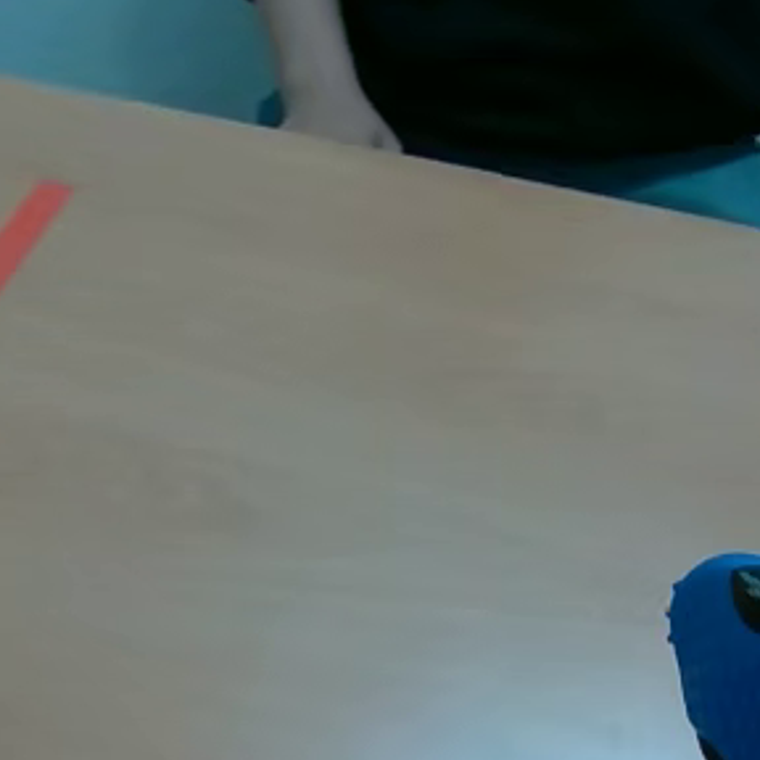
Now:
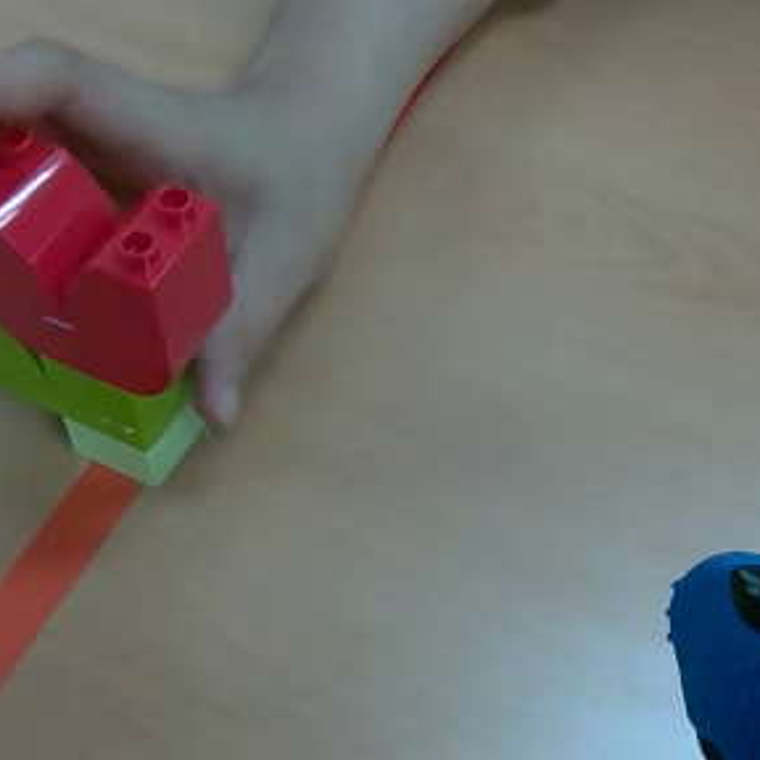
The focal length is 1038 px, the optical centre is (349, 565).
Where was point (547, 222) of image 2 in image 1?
[58, 474]
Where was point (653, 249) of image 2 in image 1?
[154, 487]
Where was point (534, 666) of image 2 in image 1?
out of view
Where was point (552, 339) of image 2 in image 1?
[60, 583]
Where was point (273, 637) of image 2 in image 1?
out of view
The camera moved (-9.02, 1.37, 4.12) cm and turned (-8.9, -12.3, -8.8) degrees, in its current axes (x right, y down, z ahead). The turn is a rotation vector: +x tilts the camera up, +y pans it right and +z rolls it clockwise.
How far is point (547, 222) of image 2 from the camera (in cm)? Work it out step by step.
Same point in image 1: (58, 474)
Lens distortion: small
Corrected for the turn = (58, 474) rotated by (8.9, 12.3, 8.8) degrees = (312, 287)
Shift in x = 312 - 547 = -235 px
Pixels from centre = 312 - 349 = -37 px
Depth = (focal length * move right - pixels from centre * move ahead) / shift = (1038 * (-9.02) - (-37) * 4.12) / (-235) = (-9362.76 - (-152.44)) / (-235) = -9210.32 / (-235) = 39.2 cm
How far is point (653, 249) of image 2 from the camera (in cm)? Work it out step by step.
Same point in image 1: (154, 487)
Lens distortion: small
Corrected for the turn = (154, 487) rotated by (8.9, 12.3, 8.8) degrees = (403, 312)
Shift in x = 403 - 653 = -250 px
Pixels from centre = 403 - 349 = 54 px
Depth = (focal length * move right - pixels from centre * move ahead) / shift = (1038 * (-9.02) - 54 * 4.12) / (-250) = (-9362.76 - 222.48) / (-250) = -9585.24 / (-250) = 38.3 cm
